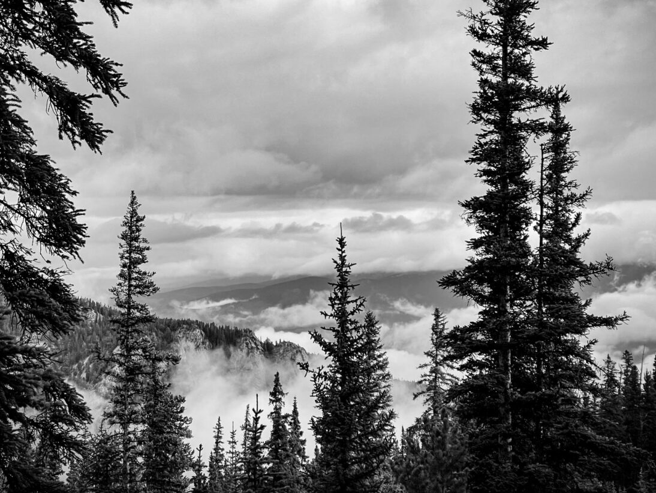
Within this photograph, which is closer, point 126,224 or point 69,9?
point 69,9

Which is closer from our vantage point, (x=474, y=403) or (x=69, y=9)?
(x=69, y=9)

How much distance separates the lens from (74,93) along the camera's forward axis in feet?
24.6

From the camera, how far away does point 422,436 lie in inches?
621

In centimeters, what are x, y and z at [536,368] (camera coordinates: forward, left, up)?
(1931, -782, -454)

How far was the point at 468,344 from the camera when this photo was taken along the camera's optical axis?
1626cm

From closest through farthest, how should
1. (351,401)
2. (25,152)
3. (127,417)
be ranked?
(25,152) → (351,401) → (127,417)

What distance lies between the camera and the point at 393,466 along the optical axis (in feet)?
53.5

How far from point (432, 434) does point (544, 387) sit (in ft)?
22.0

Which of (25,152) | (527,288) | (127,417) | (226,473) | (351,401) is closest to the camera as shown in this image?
(25,152)

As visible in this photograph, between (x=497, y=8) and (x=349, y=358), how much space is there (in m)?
13.4

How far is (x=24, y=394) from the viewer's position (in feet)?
18.4

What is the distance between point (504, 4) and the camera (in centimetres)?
1629

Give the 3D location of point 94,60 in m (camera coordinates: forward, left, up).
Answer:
(7.48, 3.50, 2.78)

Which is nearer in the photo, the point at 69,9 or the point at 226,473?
the point at 69,9

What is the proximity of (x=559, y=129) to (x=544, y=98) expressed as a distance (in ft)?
18.0

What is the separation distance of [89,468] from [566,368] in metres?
29.7

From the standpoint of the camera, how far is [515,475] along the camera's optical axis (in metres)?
15.1

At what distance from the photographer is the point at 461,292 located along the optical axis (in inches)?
658

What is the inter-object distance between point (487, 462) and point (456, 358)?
3091 mm

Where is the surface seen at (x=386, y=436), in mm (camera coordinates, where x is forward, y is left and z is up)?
(22173, -2509, -8104)

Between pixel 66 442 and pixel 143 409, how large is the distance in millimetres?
21690

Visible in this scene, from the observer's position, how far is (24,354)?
5.68m
